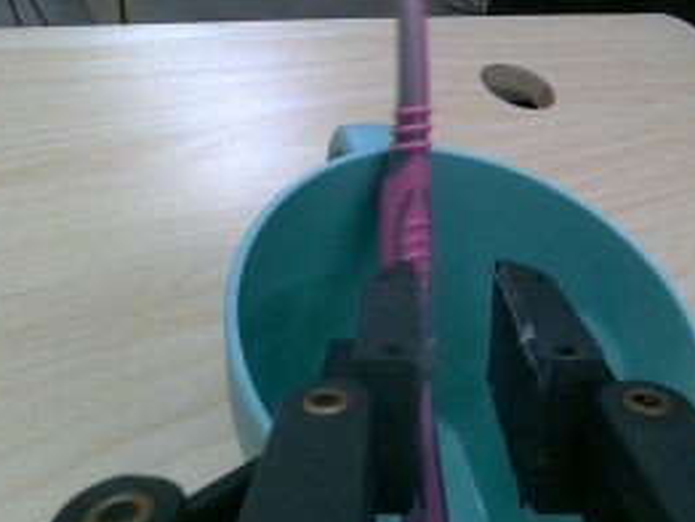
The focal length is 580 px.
Prompt: How far is pixel <46, 179> from where the picture was taken? (Unit: millimetres)
Response: Looks like 239 millimeters.

Prompt: How far is the teal cup located at <294, 257> from where the picture was taken? (Unit: millimetres)
Response: Looks like 121 millimeters.

Prompt: How far is the pink toothbrush located at <408, 177> from where the picture was taken? (Unit: millimetres)
Response: Looks like 106 millimeters.

Prompt: How far is pixel <544, 478> from where the picture was taken? (Unit: millimetres)
Response: Looks like 73 millimeters.

Prompt: How far is pixel <477, 427> from where the picture was taken? (Unit: millimetres)
Response: Looks like 173 millimeters.

Prompt: How far is pixel <161, 209> from where the picture was taken? (Unit: millimetres)
Response: Looks like 238 millimeters.

Prompt: How far into the scene is pixel <533, 57>, counting from the camera? (Unit: millimetres)
Response: Roughly 384 millimeters from the viewpoint.

Prompt: Roughly how much farther back than pixel <557, 496> is pixel <549, 6>? (Unit: millimetres)
Response: By about 1177 millimeters.

